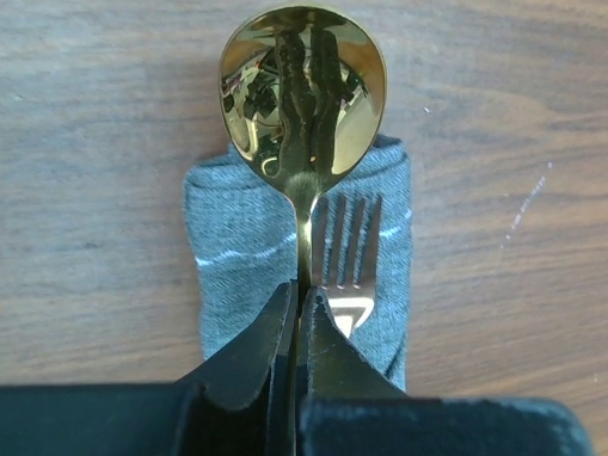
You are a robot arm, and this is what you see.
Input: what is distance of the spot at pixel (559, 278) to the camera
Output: around 8.8 inches
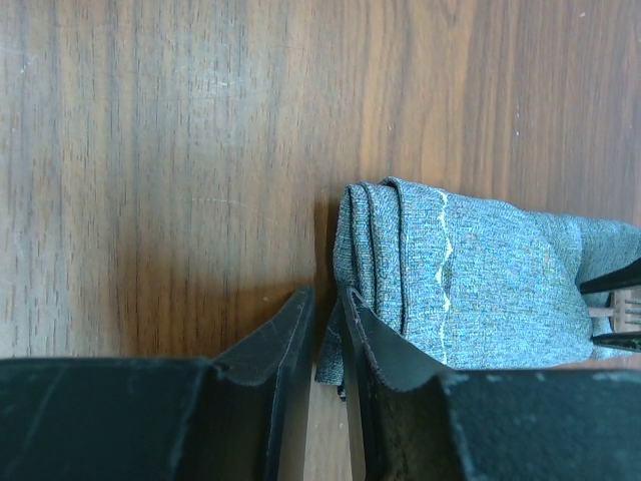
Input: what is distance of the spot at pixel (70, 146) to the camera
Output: around 4.5 inches
